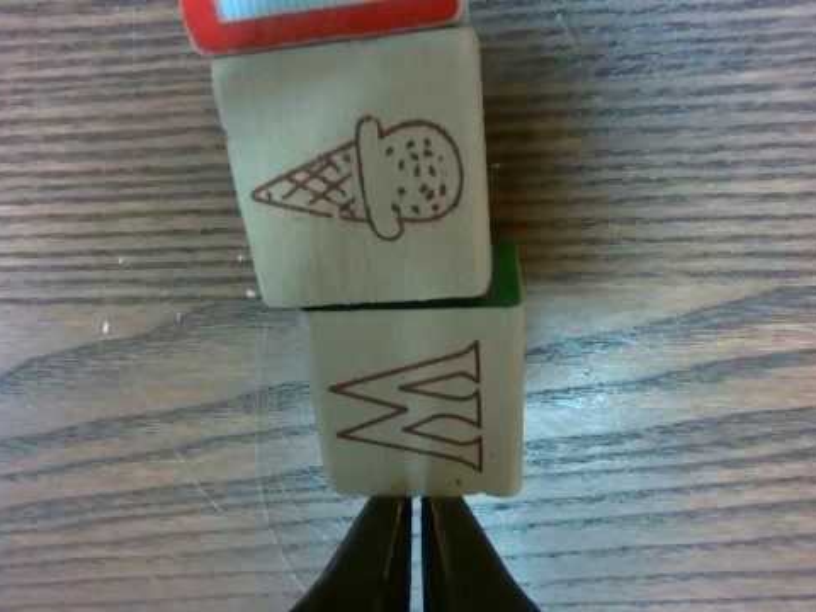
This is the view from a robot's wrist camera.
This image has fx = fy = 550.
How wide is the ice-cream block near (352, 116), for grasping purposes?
Around 2.9 centimetres across.
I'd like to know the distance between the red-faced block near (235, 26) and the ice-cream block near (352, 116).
The distance is about 1.5 centimetres.
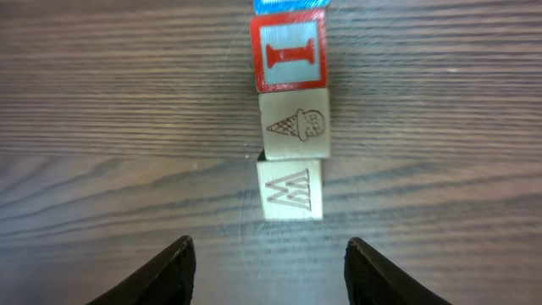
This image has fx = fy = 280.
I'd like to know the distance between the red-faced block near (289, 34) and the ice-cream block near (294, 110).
The distance is about 3.0 centimetres.
